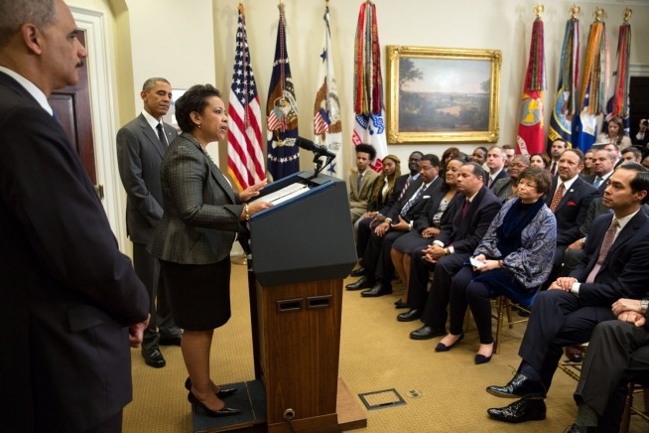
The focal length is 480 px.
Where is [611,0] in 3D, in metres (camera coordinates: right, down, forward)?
(3.96, -2.98, 6.61)

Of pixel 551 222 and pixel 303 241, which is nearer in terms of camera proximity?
pixel 303 241

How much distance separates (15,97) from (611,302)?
2.62 m

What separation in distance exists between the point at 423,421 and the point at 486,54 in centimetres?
538

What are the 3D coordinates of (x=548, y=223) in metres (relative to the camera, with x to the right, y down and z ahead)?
(1.38, 0.05, 2.95)

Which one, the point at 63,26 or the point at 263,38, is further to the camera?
the point at 263,38

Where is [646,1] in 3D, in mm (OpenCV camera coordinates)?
(4500, -3002, 6695)

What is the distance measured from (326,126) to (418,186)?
5.38ft

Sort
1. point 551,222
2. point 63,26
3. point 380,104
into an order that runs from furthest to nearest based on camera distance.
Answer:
point 380,104 > point 551,222 > point 63,26

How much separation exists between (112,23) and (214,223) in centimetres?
352

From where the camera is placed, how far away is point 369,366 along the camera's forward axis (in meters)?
2.98

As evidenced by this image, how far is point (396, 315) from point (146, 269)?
197cm

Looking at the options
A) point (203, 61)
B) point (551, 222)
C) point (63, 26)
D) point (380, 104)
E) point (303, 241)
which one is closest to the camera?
point (63, 26)

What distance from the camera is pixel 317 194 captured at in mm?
1817

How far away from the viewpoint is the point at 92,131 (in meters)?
4.21

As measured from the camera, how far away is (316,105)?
18.9 ft

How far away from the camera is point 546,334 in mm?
2422

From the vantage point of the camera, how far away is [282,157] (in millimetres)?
5609

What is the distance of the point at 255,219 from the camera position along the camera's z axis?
1781mm

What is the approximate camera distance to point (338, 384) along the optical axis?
97.8 inches

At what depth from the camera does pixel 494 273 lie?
308 cm

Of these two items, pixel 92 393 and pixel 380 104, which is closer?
pixel 92 393

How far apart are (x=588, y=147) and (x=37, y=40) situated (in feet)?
22.9
